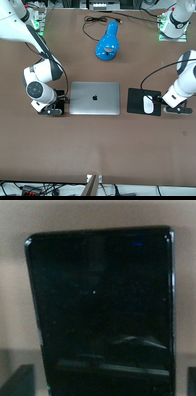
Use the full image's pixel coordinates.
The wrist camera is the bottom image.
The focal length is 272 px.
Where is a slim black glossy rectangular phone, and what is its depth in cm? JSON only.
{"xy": [102, 338], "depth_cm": 13.5}
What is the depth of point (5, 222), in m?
0.13
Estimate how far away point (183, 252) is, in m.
0.14
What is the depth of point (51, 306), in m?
0.13
